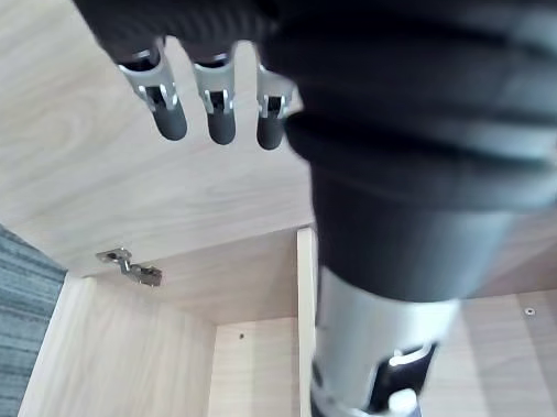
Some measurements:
Question: Report the depth value at the spot at (535,92). A rough figure will do.
Answer: About 5 centimetres.

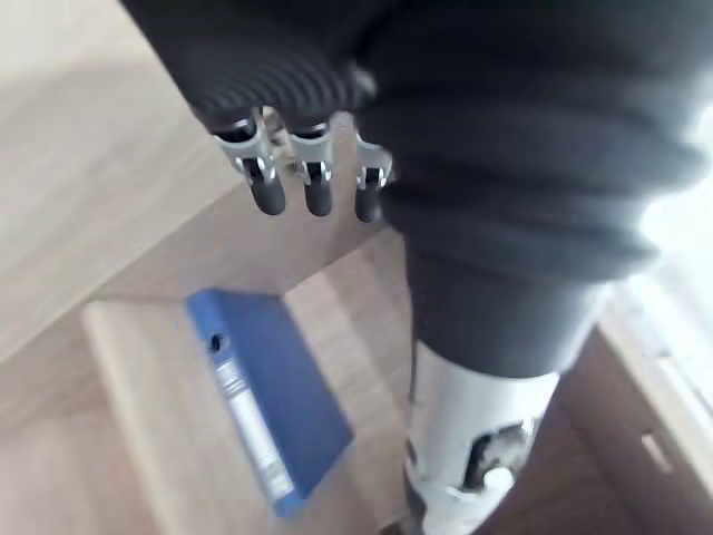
Question: Report the depth value at the spot at (259,485). A rough figure will do.
Answer: About 36 centimetres.

